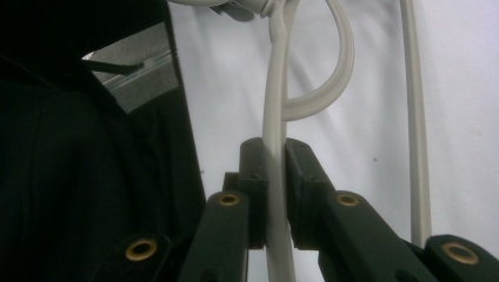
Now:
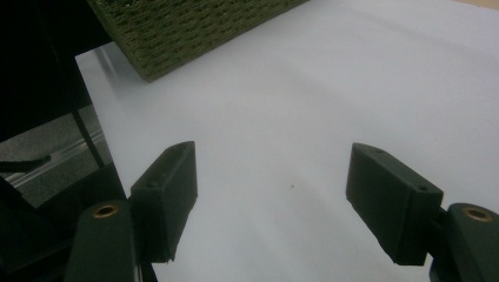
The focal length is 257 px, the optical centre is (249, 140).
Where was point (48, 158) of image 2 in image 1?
[142, 64]
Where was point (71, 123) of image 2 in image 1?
[161, 34]
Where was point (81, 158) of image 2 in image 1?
[167, 68]
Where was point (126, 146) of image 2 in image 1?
[198, 73]
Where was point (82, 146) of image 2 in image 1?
[169, 57]
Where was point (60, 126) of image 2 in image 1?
[152, 35]
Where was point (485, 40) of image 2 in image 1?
out of view
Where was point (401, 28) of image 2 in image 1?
out of view
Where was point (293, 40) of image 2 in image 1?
out of view
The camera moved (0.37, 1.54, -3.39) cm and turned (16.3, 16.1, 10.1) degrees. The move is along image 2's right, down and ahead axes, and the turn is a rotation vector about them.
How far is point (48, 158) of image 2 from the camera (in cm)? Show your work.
Match in image 1: (142, 64)
Lens distortion: small
With the camera's turn undone = (142, 64) rotated by (-16.3, -16.1, -10.1) degrees = (42, 162)
Disparity in x = 42 − 48 = -6 px, too small to triangulate
Depth by eye ≈ 119.7 cm
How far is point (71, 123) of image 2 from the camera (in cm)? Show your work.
Match in image 1: (161, 34)
Lens distortion: small
With the camera's turn undone = (161, 34) rotated by (-16.3, -16.1, -10.1) degrees = (66, 128)
Disparity in x = 66 − 71 = -5 px, too small to triangulate
Depth by eye ≈ 132.3 cm
